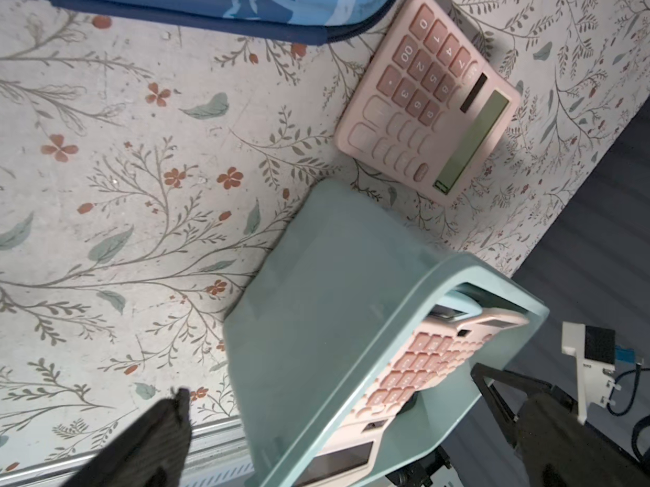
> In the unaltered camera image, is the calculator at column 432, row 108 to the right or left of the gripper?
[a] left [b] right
b
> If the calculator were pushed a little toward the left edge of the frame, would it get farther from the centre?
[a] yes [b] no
b
